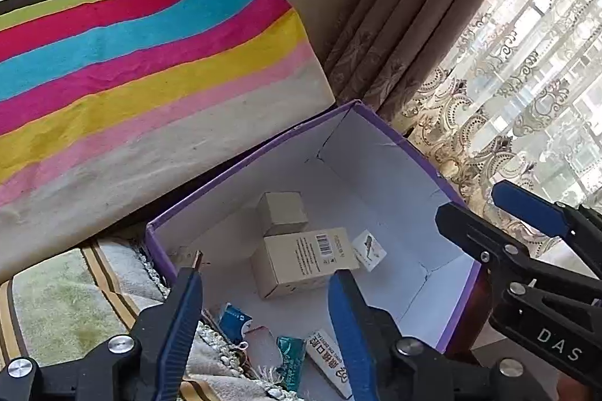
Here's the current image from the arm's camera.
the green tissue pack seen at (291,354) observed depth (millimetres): 303
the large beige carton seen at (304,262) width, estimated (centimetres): 5.5
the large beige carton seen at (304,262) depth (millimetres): 339
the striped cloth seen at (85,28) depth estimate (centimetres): 34.7
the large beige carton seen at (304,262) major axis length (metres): 0.106
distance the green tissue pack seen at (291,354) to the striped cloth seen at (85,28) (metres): 0.412
